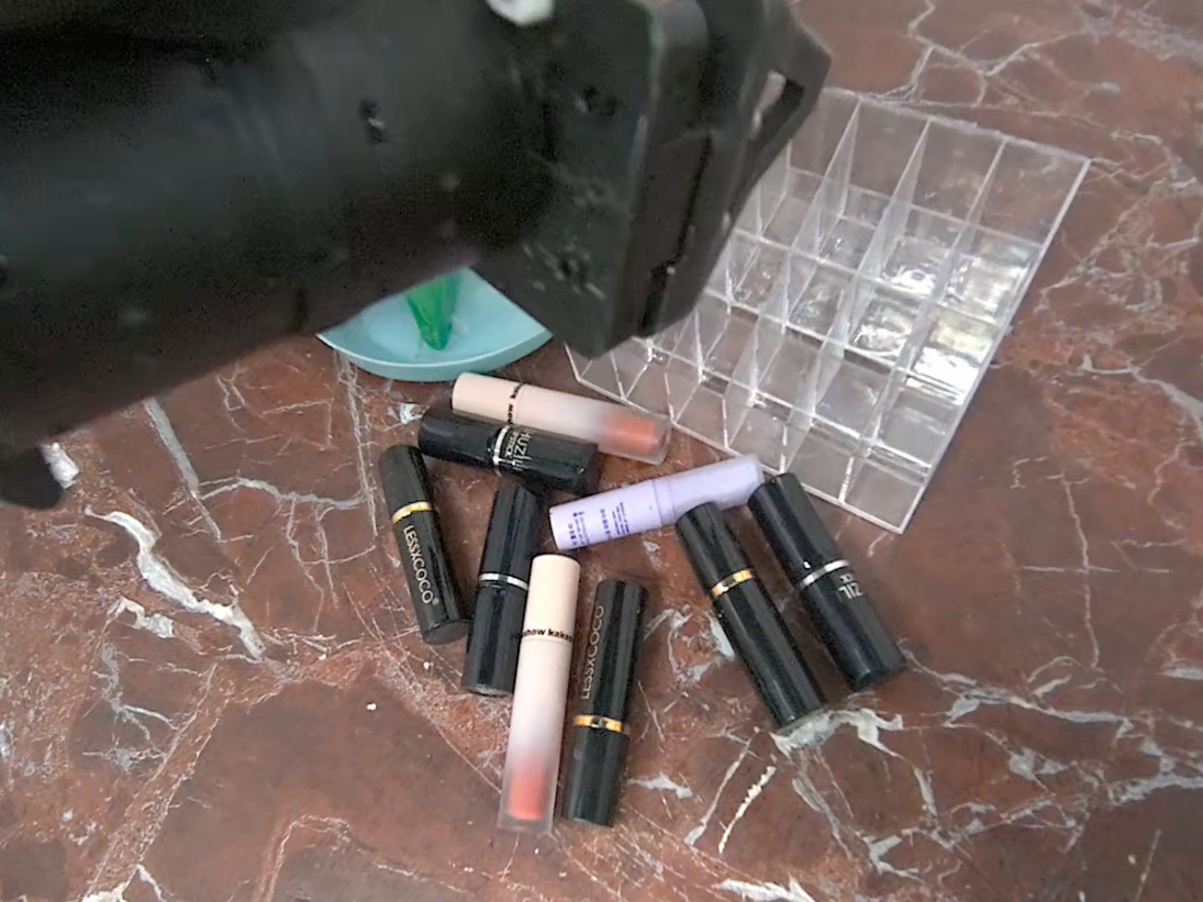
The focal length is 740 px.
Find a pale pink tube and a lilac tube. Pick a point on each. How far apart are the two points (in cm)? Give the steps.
Pale pink tube: at (555, 571), depth ≈ 27.7 cm
Lilac tube: at (643, 508), depth ≈ 28.1 cm
Offset across the image ≈ 4.0 cm
Depth offset = 28.1 − 27.7 = 0.4 cm
Straight-line distance = √(offset across the image² + depth offset²) = √(4.0² + 0.4²) = 4.0 cm
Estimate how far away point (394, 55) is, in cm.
11.8
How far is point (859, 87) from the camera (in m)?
0.348
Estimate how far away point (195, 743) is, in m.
0.298
